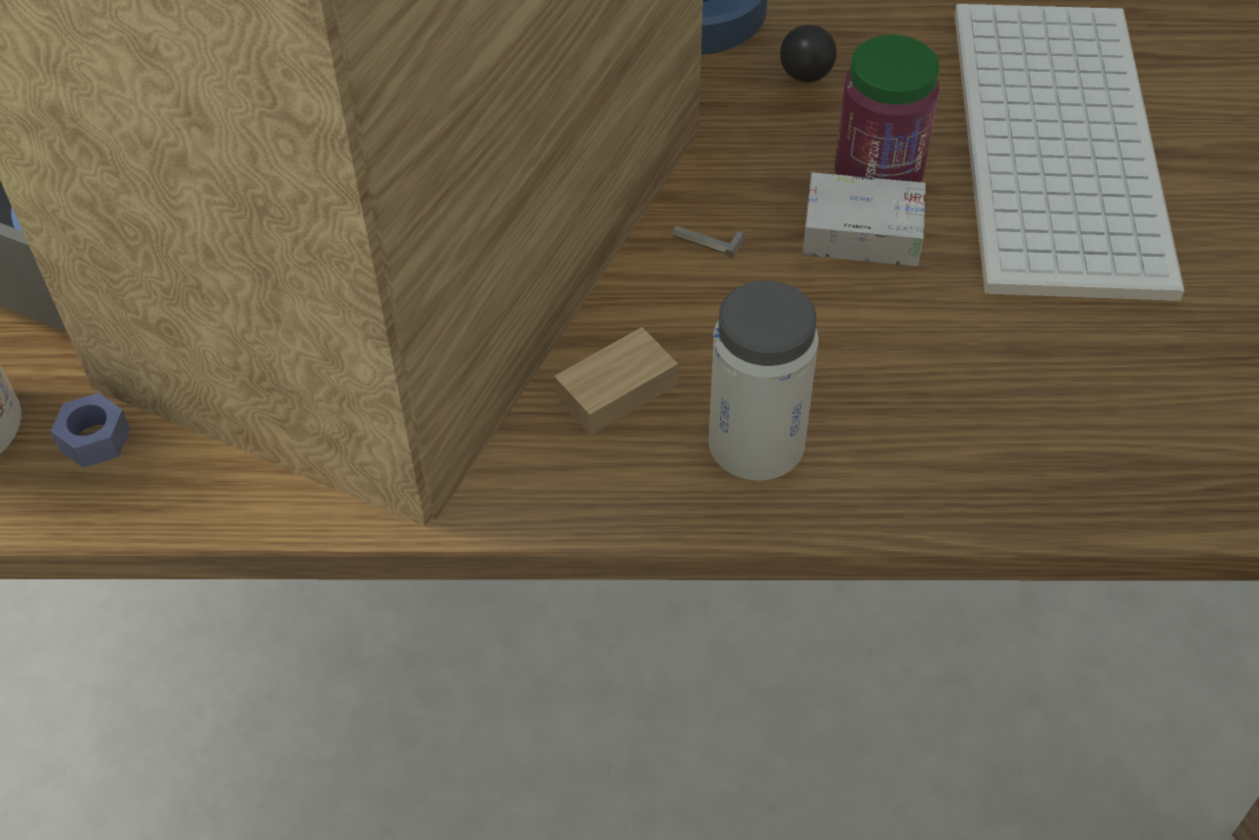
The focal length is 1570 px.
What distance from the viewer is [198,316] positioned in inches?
34.80

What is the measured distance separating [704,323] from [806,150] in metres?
0.187

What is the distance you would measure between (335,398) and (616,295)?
0.819ft

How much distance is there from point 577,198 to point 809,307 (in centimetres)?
18.1

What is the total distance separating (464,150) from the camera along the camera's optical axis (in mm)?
811

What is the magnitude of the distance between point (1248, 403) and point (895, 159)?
0.282 m

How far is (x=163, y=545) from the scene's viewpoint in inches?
37.03

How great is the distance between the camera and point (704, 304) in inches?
41.60

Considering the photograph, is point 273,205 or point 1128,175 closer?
point 273,205

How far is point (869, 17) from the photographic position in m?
1.246

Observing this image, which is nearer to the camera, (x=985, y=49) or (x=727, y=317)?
(x=727, y=317)

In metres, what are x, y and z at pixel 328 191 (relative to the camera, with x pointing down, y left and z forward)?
(-0.108, 0.142, 0.741)

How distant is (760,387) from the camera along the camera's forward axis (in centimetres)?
88.8

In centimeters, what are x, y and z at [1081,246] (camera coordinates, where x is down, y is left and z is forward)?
(-11.8, -30.8, 106.7)

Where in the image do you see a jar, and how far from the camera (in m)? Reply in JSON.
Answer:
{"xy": [888, 109], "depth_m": 1.048}

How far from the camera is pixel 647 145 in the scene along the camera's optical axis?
1068 mm

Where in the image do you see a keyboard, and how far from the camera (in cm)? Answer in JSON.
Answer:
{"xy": [1062, 155], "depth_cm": 111.9}

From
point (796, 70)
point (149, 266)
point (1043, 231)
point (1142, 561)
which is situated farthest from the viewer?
point (796, 70)

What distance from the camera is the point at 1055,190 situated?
3.599 ft
